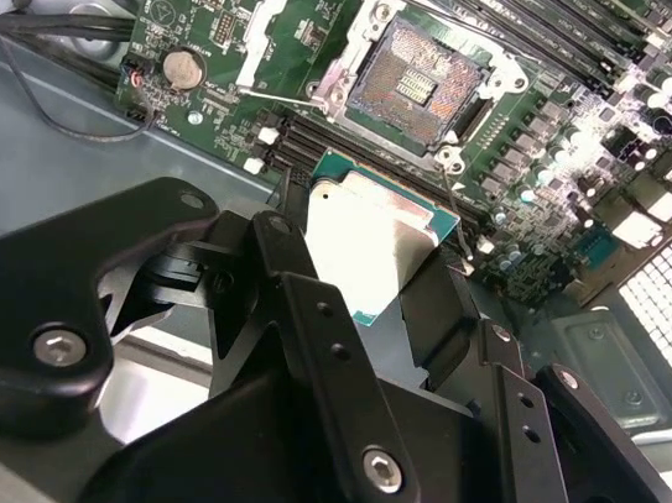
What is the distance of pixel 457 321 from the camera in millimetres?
130

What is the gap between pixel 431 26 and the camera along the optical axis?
24.4 cm

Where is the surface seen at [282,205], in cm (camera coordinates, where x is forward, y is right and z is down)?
(13.2, -1.4, -1.2)

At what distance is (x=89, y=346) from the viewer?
0.211 feet

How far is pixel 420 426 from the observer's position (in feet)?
0.281

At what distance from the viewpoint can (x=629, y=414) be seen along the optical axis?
0.231 m

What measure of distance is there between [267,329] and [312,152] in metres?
0.206

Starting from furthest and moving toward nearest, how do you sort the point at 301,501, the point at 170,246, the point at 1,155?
the point at 1,155
the point at 170,246
the point at 301,501

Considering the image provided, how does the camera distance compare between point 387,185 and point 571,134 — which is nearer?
point 387,185

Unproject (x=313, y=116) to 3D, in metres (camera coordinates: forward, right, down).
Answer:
(0.274, -0.012, -0.075)

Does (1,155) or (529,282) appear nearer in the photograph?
(1,155)

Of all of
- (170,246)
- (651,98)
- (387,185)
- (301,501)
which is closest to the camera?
(301,501)

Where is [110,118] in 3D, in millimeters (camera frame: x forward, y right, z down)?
(267, -124, -73)

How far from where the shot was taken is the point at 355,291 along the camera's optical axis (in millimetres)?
159

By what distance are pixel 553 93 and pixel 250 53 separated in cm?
16.3

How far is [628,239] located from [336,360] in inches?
10.39

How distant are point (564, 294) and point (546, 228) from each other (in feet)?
0.157

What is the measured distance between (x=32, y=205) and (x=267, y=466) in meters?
0.177

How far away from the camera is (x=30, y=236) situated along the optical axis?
0.077 meters

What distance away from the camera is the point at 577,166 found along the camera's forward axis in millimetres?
288

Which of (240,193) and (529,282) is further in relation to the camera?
(529,282)

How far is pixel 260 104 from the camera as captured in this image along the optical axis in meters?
0.271

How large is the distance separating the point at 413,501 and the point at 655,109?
0.284 meters
